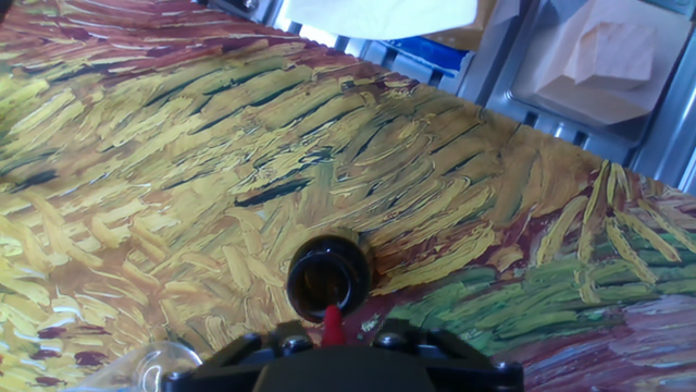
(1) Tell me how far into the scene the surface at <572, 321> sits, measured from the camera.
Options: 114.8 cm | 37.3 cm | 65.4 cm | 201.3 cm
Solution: 37.3 cm
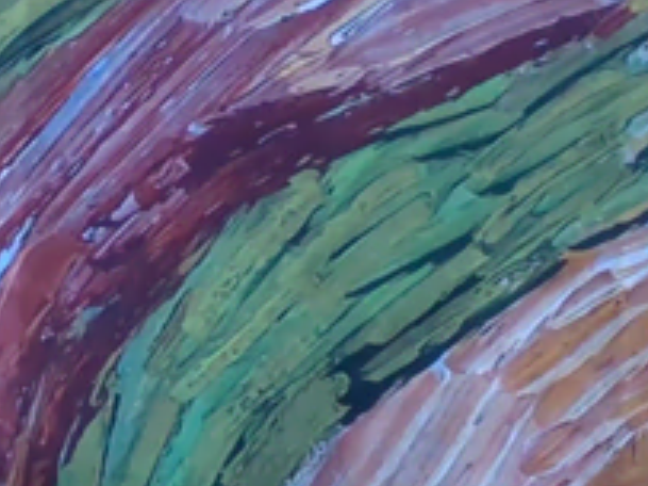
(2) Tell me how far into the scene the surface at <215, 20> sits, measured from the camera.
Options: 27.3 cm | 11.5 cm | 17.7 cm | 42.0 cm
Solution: 42.0 cm
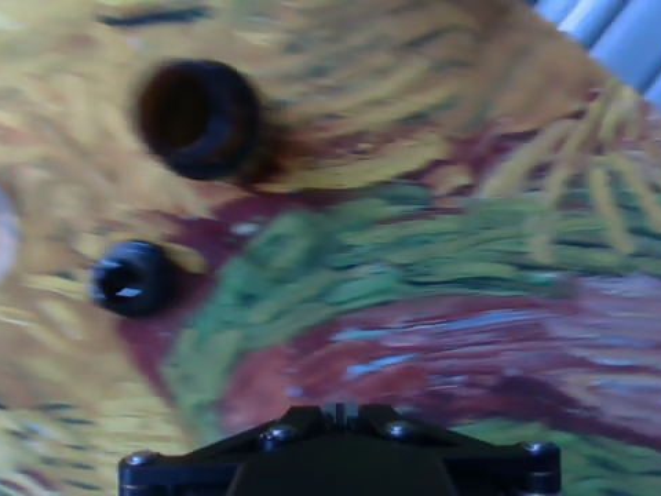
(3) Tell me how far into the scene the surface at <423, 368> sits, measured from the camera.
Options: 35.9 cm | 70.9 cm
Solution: 35.9 cm
